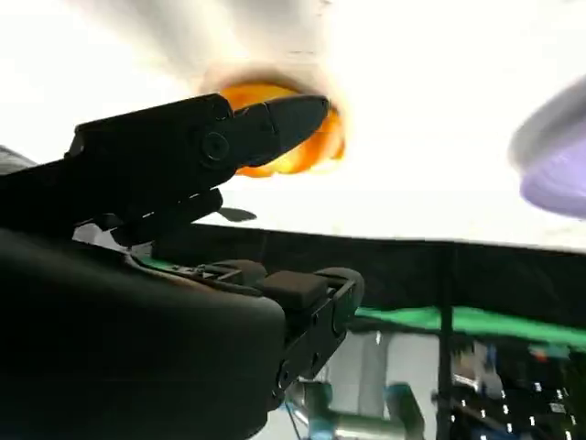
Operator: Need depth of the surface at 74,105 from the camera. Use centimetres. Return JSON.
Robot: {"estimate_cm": 27.0}
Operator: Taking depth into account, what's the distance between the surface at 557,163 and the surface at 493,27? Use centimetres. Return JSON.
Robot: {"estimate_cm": 12.8}
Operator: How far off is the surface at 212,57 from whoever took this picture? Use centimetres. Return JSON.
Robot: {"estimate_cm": 20.1}
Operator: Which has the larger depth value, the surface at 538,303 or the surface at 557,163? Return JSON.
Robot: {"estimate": "surface at 538,303"}
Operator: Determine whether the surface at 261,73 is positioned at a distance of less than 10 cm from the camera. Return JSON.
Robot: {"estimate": false}
